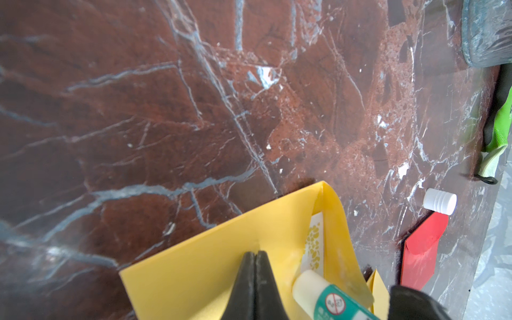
Question: Which would be closer to the fingertips, the glue stick or the white cap?
Answer: The glue stick

Question: How far forward along the tool axis does the white patterned card sit relative to the gripper's fingertips?
Answer: 0.9 inches

Question: Left or right: which way must the jaws travel to line up with the yellow envelope?
Answer: Left

Question: How far left or right of the fingertips is the white patterned card?
Answer: 1.6 inches right

